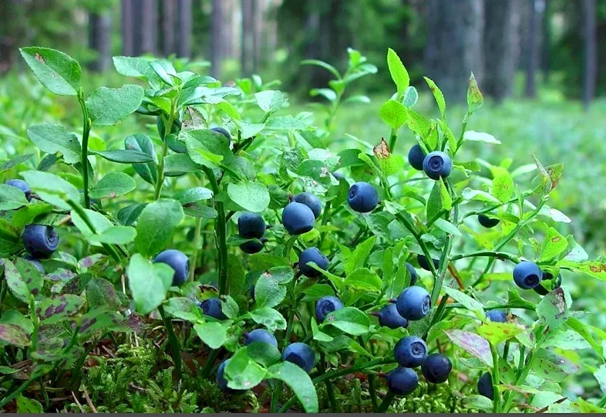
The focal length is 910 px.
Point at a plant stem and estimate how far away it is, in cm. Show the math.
Pixel: (172, 342)
Edges: (160, 304), (182, 378)
Span in pixels = sqrt((182 - 160)^2 + (378 - 304)^2) = 77 px
Physical span ≈ 2.0 cm
Distance = focal length * physical span / span in pixels = 910 * 2.0 / 77 = 23.6 cm
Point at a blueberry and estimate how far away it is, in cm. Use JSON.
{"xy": [175, 264], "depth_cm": 19.3}
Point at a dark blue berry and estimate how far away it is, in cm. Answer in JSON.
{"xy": [414, 303], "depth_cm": 20.4}
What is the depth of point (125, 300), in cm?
21.5
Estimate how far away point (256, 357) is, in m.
0.206
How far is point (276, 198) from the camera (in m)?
0.229
